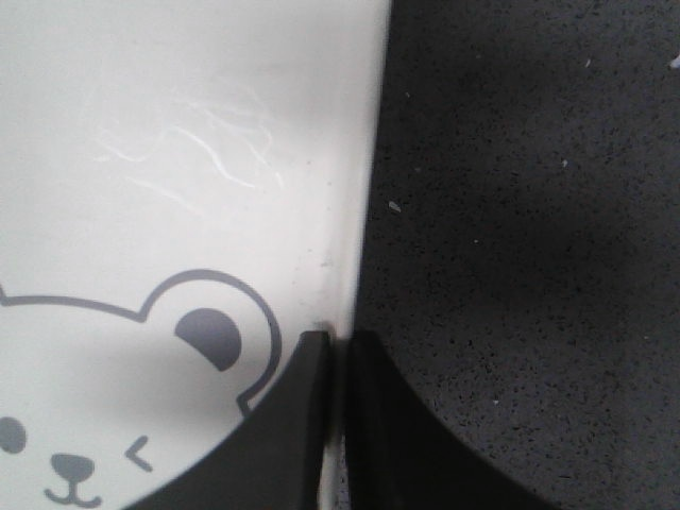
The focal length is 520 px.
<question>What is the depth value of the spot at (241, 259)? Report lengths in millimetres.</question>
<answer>132 millimetres</answer>
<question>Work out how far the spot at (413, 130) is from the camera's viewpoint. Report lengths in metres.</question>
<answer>0.266 metres</answer>
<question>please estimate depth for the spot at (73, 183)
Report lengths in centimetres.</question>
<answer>13.1 centimetres</answer>
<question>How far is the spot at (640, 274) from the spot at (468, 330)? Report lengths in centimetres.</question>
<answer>8.4 centimetres</answer>
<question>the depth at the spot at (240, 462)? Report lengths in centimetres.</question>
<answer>6.9 centimetres</answer>
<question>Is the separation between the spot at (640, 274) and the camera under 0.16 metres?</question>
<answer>no</answer>
